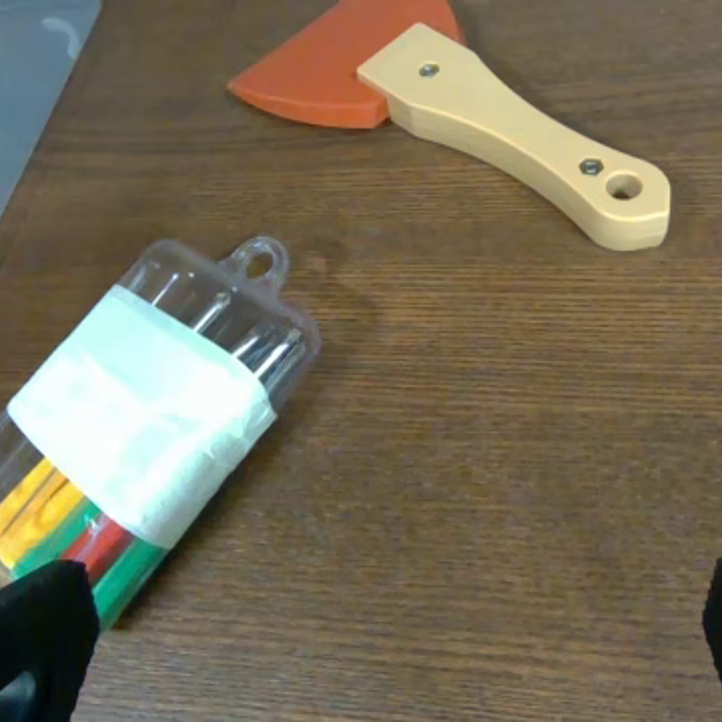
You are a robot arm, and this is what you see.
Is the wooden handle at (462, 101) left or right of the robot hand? right
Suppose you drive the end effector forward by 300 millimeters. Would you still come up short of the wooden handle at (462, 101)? No
